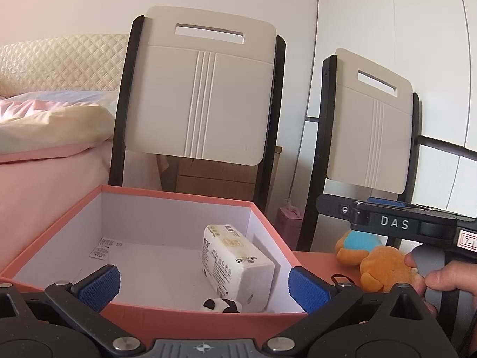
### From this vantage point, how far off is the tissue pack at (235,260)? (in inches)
About 12.8 inches.

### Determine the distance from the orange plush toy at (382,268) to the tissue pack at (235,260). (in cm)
About 24.4 centimetres.

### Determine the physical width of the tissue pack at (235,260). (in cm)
About 8.8 centimetres.

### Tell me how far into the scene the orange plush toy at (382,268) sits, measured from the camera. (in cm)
About 33.6 centimetres.

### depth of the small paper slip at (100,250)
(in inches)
About 17.6 inches.

